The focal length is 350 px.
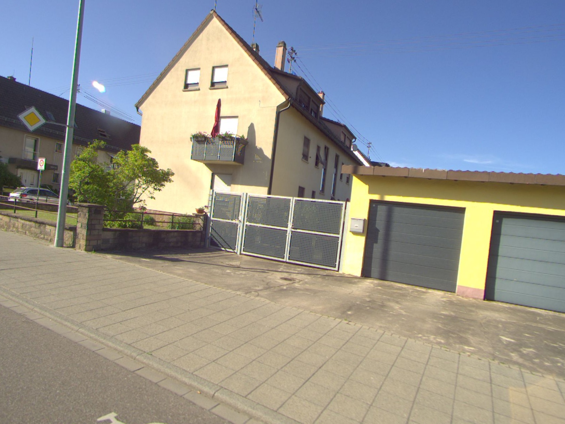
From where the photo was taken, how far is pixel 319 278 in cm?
900

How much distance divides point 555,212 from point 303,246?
6.15 metres

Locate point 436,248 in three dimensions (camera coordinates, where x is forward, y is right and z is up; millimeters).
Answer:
(9301, 4014, -920)

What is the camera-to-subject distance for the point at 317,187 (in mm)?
22692

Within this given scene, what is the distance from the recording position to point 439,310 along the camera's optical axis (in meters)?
7.01

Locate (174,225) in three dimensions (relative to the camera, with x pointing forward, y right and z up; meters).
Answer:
(11.86, -3.74, -0.46)

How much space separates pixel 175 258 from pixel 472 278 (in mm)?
7519

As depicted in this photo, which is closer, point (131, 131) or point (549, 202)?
point (549, 202)

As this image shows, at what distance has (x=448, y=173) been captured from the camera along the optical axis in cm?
871

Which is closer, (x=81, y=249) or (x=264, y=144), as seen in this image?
(x=81, y=249)

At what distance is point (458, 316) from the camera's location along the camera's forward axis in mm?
6612

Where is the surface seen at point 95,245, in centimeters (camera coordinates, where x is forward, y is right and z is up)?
(830, -458, -79)

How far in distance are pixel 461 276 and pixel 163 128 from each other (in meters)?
16.2

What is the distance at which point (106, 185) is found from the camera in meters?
14.2

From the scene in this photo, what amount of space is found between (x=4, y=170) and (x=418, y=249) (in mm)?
30099

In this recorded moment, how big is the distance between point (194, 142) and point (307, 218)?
28.9 ft

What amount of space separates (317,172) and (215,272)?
50.8 feet

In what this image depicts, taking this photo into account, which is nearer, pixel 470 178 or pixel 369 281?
pixel 470 178

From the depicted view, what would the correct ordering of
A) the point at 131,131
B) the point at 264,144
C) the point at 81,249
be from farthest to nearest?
1. the point at 131,131
2. the point at 264,144
3. the point at 81,249

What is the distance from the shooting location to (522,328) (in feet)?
20.3

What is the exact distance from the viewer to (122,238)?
9.07 metres

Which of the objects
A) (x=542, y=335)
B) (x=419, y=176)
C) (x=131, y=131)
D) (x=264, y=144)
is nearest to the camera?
(x=542, y=335)

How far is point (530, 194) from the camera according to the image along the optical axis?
333 inches
